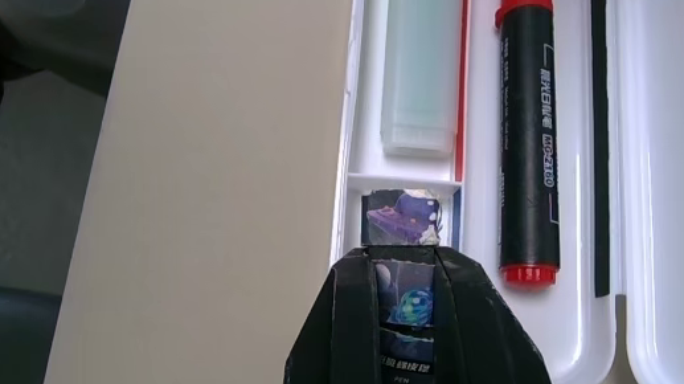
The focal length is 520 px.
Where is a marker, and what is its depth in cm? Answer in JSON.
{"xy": [529, 260], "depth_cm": 15.8}
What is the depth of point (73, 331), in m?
0.16
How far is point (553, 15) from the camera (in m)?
0.18
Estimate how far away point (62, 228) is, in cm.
85.7
